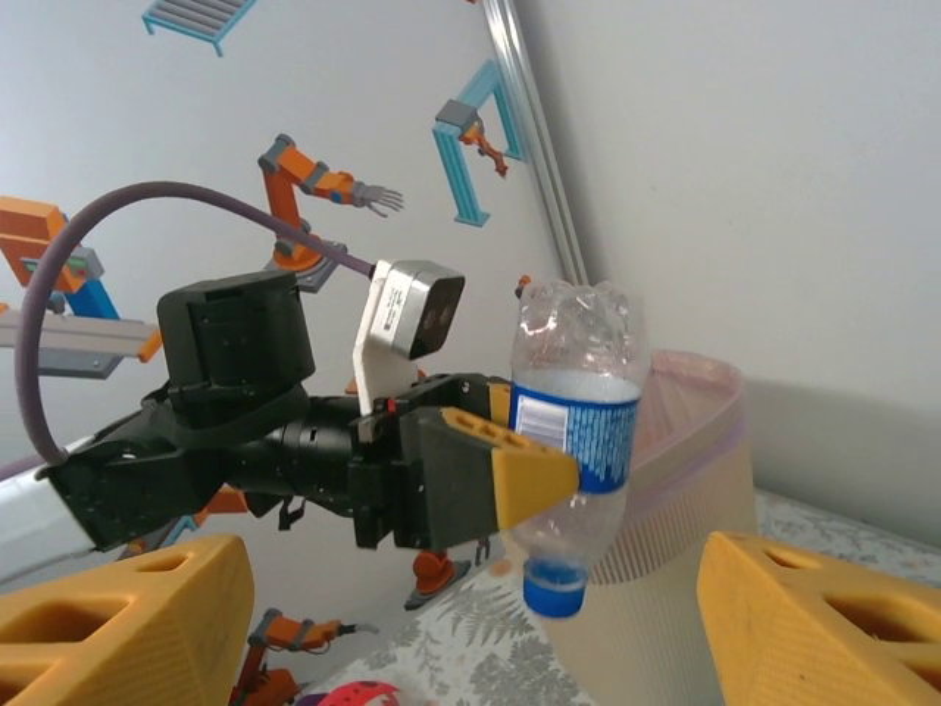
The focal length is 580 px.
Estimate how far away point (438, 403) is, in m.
0.30
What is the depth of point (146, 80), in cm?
64.6
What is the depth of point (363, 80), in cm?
76.9
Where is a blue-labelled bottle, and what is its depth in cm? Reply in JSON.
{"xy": [580, 346], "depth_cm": 24.4}
